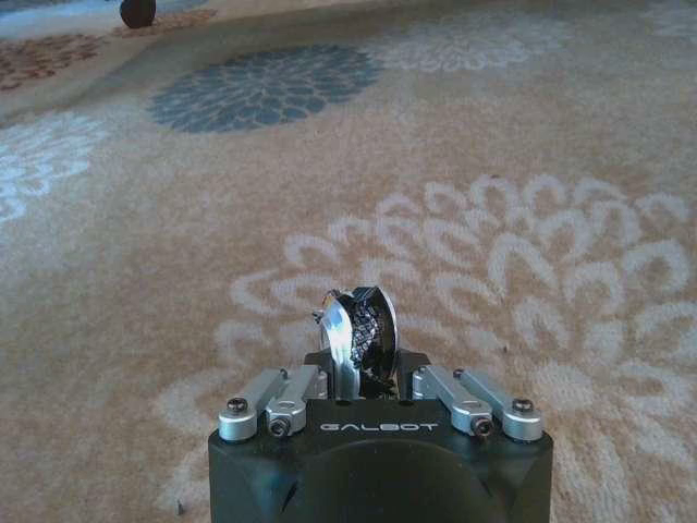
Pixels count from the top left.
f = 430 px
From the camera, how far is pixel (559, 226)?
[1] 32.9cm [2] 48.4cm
1
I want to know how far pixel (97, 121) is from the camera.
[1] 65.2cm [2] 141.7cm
1
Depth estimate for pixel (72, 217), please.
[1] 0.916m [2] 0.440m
2
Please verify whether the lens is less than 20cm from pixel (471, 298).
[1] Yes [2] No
2
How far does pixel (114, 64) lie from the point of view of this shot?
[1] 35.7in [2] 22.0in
1
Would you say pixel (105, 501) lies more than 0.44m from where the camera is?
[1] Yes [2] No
2
